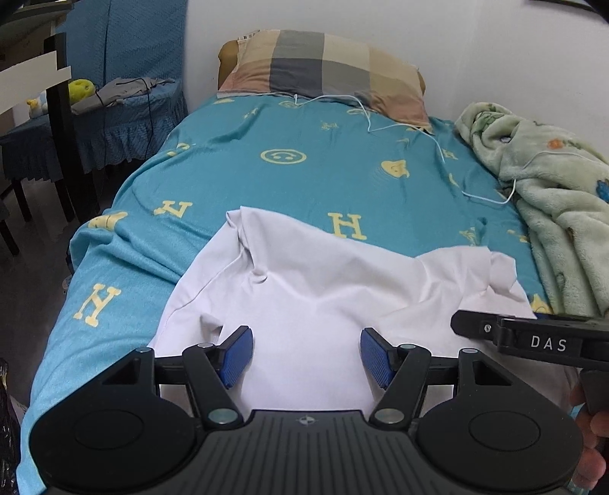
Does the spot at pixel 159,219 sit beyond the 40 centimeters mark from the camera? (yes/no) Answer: No.
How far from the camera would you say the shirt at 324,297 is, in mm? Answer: Approximately 210 millimeters.
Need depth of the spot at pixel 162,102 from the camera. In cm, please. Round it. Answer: Approximately 71 centimeters.
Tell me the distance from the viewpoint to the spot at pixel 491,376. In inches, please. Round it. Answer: Approximately 3 inches.
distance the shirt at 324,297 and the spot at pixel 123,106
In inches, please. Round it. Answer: Approximately 35 inches.
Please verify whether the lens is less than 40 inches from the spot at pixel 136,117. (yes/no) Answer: Yes.
